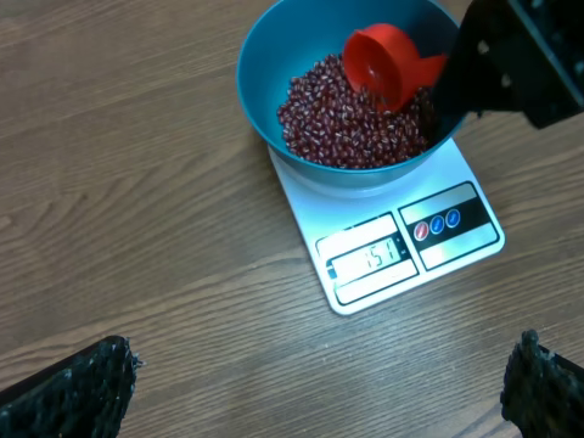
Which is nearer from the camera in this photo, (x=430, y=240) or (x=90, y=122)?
(x=430, y=240)

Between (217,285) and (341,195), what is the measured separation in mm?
127

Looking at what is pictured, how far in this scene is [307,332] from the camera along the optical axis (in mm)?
313

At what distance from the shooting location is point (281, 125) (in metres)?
0.332

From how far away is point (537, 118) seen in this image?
0.558ft

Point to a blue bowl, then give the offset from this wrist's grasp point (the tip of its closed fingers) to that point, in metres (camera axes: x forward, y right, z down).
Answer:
(258, 73), offset (0.210, -0.032, -0.145)

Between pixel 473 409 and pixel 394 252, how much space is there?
129 mm

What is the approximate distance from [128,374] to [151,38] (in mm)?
431

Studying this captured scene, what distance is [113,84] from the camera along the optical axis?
0.425 metres

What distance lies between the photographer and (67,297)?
0.347m

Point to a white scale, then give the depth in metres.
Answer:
(404, 248), 0.310 metres

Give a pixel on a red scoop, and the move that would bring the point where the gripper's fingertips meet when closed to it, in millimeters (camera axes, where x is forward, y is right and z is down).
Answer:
[380,66], offset (190, 57, -146)

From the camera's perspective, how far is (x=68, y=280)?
1.156 ft

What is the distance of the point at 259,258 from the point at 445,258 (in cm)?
15.3

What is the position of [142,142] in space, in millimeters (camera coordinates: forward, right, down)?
(395, -143, -73)

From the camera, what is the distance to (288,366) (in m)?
0.306

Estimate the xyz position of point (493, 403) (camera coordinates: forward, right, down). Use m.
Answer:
(0.278, 0.149, 0.137)

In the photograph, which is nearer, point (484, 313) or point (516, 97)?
point (516, 97)

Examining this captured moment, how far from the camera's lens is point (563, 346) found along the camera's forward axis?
11.23 inches

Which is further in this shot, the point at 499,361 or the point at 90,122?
the point at 90,122
